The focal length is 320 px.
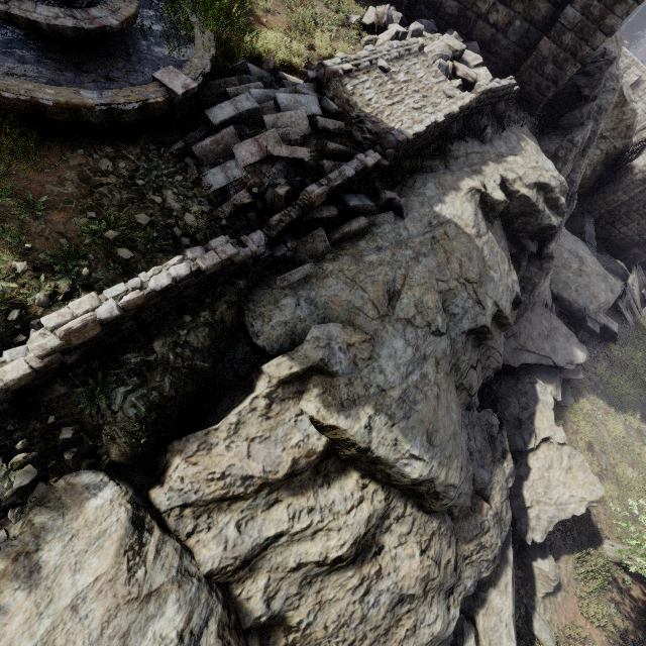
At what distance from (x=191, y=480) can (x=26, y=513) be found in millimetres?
1339

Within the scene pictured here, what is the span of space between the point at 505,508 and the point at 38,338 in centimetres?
844

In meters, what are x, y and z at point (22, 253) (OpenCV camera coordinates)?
(-3.15, -0.73, 3.39)

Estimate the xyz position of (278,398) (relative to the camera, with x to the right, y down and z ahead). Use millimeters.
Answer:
(-545, 912, 3918)

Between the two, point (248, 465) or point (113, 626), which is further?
point (248, 465)

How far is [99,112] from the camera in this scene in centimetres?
394

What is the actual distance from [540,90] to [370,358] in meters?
10.6

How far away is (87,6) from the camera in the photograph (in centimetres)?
437

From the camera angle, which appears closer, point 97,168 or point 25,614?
point 25,614

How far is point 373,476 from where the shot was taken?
4.65 meters

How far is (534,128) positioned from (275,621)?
13.7 m

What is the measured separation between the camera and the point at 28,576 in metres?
2.66

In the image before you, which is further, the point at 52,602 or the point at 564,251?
the point at 564,251

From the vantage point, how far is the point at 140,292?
2.99 metres

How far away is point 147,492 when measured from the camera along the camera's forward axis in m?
3.47

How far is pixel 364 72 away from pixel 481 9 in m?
6.02

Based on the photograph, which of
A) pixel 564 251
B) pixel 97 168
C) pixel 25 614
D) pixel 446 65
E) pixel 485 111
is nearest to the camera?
pixel 25 614

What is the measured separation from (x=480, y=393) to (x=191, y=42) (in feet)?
41.3

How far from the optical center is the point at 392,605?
471 centimetres

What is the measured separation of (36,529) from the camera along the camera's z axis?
2.79 metres

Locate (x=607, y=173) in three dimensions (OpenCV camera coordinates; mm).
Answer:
(18638, -9832, 21188)

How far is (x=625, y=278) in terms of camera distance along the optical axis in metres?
21.6

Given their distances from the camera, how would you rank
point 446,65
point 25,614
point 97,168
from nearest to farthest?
point 25,614, point 97,168, point 446,65
